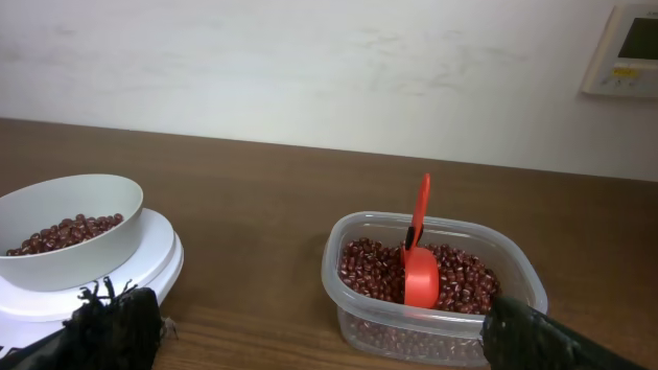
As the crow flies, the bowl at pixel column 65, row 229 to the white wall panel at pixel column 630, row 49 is 749 mm.
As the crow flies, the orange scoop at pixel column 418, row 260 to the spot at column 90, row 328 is 240 mm.
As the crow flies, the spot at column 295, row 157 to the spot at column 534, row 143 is 417 mm.
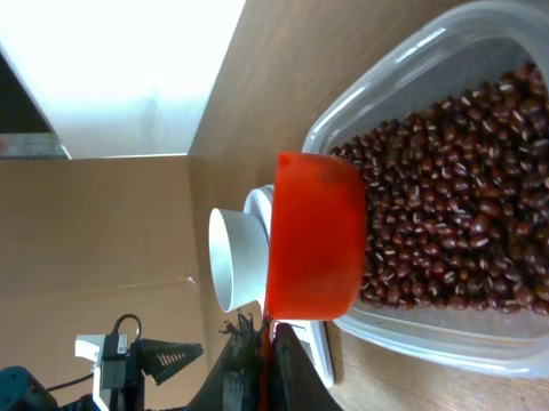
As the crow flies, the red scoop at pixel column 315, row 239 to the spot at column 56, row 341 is 1213 mm.
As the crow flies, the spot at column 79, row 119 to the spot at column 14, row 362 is 702 mm.
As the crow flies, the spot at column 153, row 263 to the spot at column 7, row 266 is 404 mm.
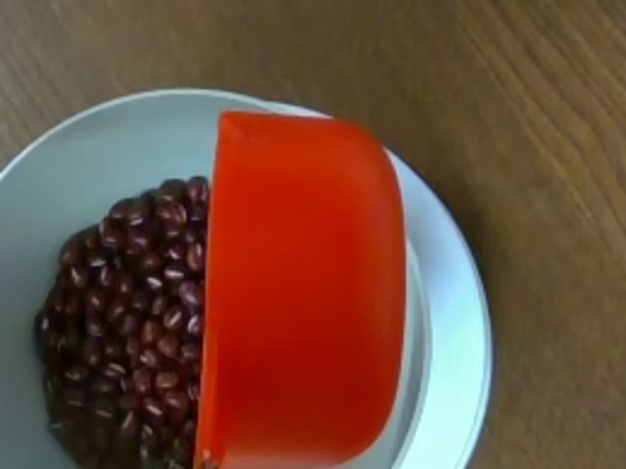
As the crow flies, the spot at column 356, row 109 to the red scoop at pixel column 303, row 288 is 188 mm.
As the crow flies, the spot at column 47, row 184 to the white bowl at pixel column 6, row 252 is 22 mm.
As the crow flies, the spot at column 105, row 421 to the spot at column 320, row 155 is 136 mm.
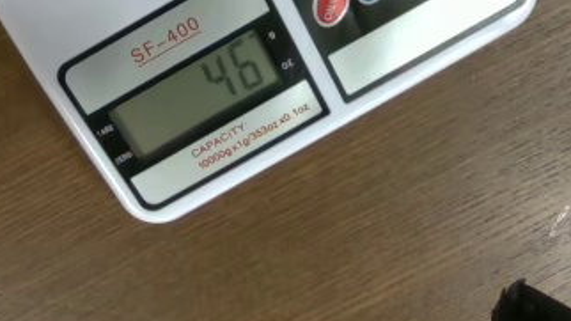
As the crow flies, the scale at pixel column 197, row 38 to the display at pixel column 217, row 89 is 17 mm.
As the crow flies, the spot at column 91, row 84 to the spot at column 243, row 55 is 47 mm.
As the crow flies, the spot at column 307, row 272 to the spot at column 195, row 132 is 72 mm.
